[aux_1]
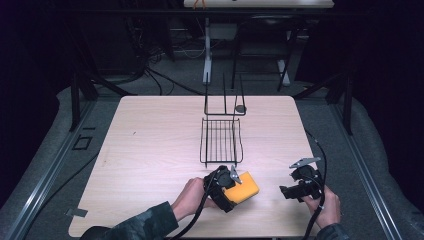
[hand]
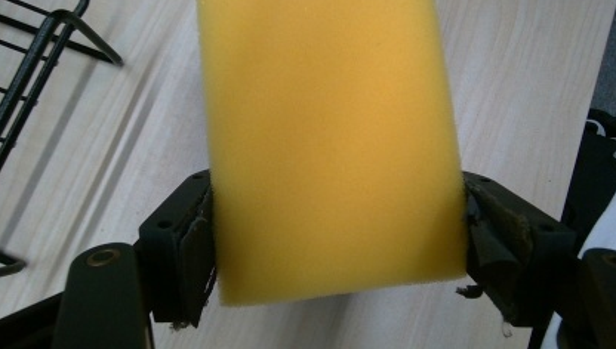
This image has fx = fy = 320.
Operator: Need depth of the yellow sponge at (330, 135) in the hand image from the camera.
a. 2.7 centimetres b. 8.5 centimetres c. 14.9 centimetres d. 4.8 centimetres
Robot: b
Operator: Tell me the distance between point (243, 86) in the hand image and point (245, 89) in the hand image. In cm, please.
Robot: 0.1 centimetres
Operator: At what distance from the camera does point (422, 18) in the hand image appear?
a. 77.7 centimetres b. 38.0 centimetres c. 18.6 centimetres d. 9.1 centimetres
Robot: d
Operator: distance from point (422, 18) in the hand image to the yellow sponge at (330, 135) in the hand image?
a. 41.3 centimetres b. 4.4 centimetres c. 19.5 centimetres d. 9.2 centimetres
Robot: b
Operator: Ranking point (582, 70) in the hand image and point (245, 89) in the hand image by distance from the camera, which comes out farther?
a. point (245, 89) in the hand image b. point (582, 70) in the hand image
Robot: b
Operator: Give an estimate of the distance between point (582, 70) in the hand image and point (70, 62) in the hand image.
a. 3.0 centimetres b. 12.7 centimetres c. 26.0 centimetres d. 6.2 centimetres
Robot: c
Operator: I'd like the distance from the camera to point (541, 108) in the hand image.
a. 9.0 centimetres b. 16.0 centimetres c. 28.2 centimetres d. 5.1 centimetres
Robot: b
